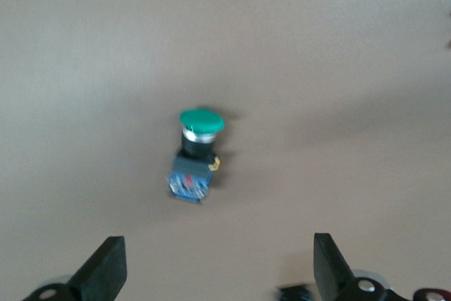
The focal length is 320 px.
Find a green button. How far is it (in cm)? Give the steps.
Position in the image: (201, 121)
Endpoints: (180, 121), (223, 121)
Apparent span = 223 − 180 = 43 px
Real span ≈ 3.6 cm
Depth = focal length × real span / apparent span = 320 × 3.6 / 43 = 26.8 cm
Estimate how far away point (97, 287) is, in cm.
12.1
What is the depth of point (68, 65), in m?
0.29
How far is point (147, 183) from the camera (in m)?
0.31
